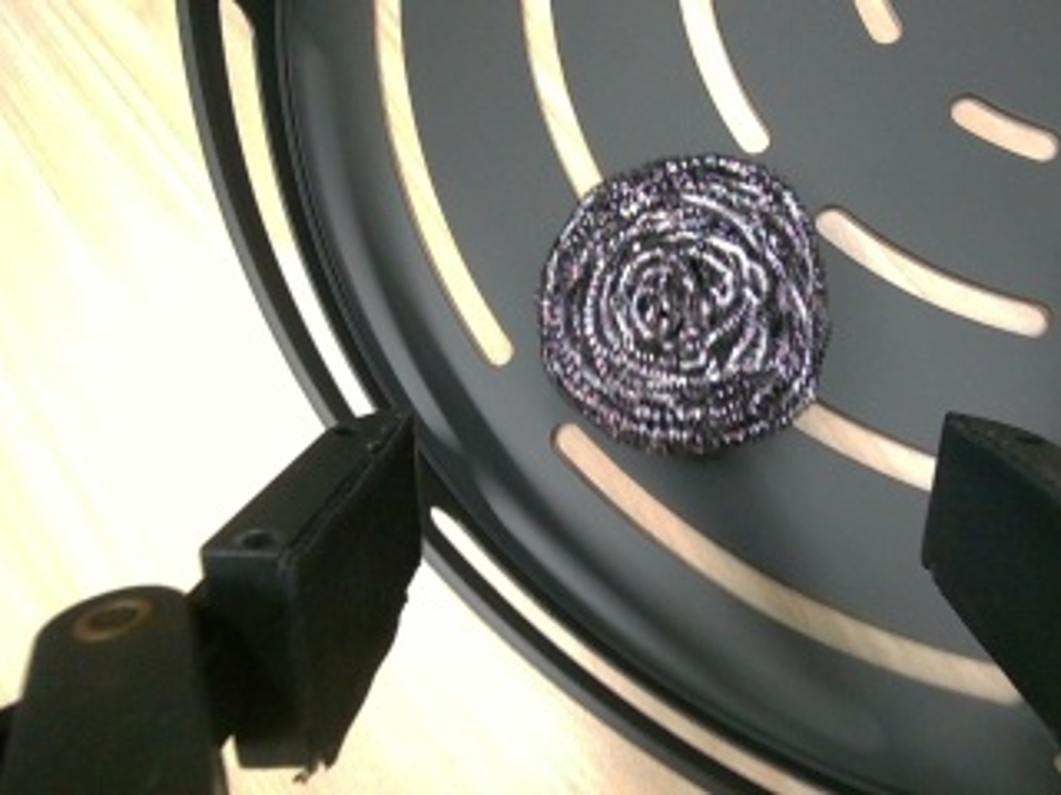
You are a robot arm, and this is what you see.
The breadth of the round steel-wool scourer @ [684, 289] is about 54 millimetres.
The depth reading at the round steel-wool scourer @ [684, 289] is 135 millimetres.
